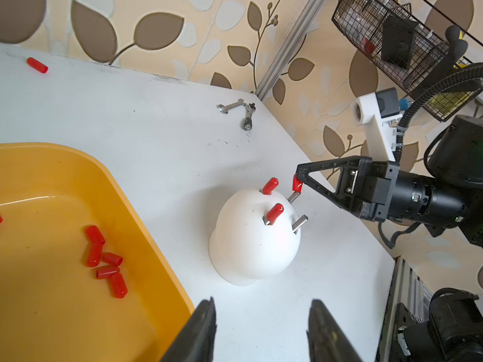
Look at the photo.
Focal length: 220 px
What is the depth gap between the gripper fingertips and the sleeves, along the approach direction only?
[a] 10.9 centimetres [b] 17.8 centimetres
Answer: a
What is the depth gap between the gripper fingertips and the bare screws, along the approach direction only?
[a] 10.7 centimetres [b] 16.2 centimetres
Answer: b
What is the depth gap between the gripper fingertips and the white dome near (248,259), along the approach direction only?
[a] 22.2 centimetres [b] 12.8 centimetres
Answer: b
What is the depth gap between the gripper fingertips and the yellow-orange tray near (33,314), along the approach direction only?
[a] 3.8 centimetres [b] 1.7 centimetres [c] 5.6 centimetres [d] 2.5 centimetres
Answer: c
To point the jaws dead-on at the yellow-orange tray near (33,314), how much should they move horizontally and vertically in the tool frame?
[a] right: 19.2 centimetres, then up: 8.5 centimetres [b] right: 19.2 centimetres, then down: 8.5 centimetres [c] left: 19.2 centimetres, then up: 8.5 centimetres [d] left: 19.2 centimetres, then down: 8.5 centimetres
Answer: d
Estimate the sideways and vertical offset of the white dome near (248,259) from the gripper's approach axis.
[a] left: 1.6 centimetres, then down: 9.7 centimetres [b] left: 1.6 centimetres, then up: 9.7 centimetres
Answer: a
